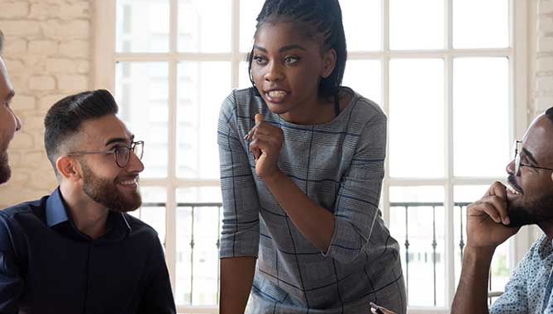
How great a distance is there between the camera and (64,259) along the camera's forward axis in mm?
2299

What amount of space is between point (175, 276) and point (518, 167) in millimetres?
2609

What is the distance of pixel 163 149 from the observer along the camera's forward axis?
440 cm

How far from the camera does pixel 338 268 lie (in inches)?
81.7

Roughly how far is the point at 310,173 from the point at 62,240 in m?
0.71

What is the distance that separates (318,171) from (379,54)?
7.66ft

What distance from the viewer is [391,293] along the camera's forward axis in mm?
2174

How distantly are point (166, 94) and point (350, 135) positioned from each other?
2489 mm

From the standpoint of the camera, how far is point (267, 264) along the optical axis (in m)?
2.14

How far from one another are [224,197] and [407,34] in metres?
2.50

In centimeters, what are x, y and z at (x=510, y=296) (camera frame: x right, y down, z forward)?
(57, 34, 211)

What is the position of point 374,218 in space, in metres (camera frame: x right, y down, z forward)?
(0.24, 0.15, 2.09)

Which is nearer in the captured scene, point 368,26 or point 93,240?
point 93,240

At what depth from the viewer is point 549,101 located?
4.08 metres

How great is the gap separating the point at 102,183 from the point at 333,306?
0.78 m

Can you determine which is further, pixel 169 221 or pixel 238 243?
pixel 169 221

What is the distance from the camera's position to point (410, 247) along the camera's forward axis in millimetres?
4592

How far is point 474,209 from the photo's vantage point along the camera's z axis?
2.17m

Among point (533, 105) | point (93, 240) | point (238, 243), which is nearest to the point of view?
point (238, 243)

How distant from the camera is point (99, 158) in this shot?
2.52m

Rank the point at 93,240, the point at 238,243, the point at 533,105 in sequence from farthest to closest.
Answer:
the point at 533,105
the point at 93,240
the point at 238,243

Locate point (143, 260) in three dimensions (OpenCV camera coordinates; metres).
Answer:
(-0.37, 0.29, 2.42)

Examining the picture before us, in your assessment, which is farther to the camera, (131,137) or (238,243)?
(131,137)
